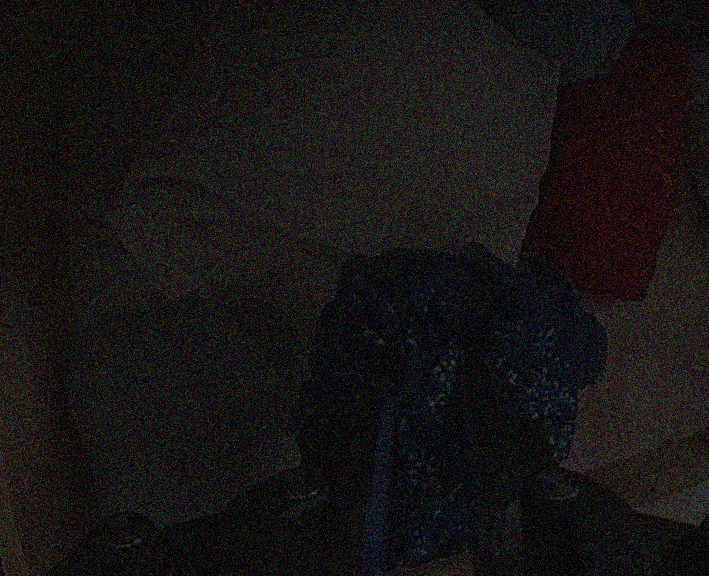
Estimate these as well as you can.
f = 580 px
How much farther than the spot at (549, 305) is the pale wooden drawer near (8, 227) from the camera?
Around 4.4 cm
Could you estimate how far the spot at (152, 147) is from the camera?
Around 19.2 cm
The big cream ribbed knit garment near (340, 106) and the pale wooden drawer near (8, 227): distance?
Around 11.5 cm
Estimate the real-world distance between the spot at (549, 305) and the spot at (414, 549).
Around 5.8 cm
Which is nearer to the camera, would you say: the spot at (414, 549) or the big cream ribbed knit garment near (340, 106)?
The spot at (414, 549)
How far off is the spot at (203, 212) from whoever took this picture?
Around 18.7 cm
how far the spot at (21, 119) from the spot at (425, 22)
Around 14.5 cm
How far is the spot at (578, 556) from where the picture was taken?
Around 6.4 cm
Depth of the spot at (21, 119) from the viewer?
Around 17.2 cm
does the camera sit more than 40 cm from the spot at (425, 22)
No
